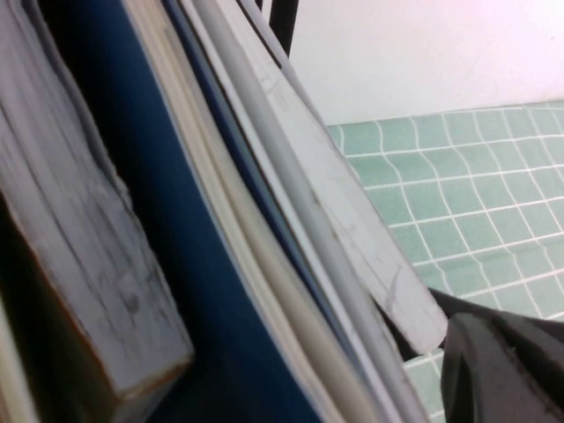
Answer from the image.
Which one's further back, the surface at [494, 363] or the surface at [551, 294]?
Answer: The surface at [551, 294]
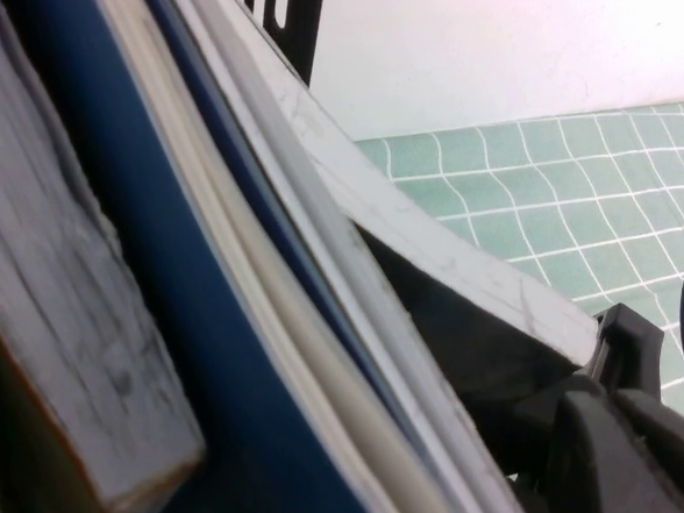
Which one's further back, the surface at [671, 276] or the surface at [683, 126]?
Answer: The surface at [683, 126]
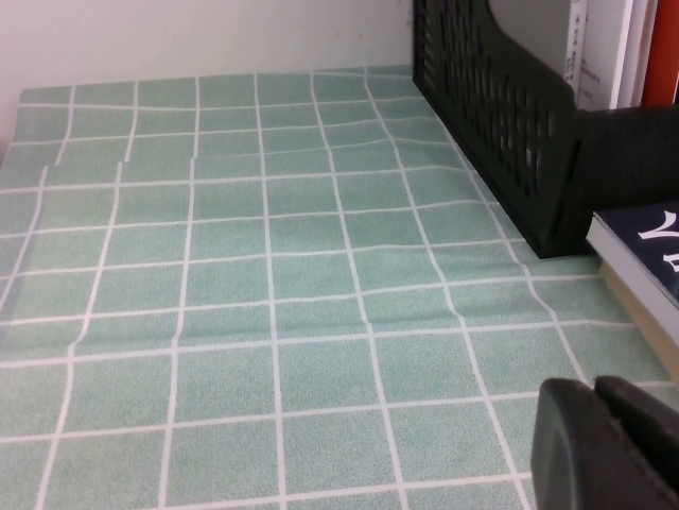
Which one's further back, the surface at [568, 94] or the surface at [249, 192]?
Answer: The surface at [249, 192]
